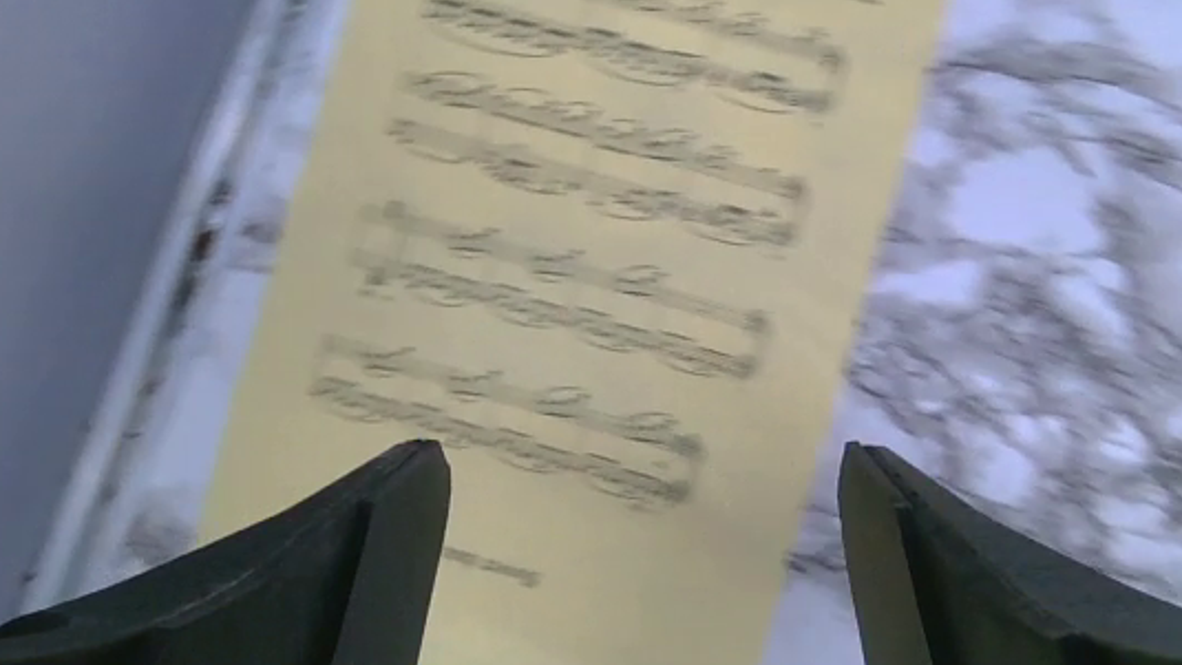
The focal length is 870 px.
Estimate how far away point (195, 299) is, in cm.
31.9
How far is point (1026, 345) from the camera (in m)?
0.311
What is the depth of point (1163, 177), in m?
0.311
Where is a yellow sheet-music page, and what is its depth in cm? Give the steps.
Position in the image: (608, 257)
Edges: (290, 209), (839, 369)
Size in pixels = √((839 - 290)² + (369 - 209)²) = 572 px
Actual size ≈ 20.8 cm
Distance = focal length × actual size / size in pixels = 870 × 20.8 / 572 = 31.6 cm
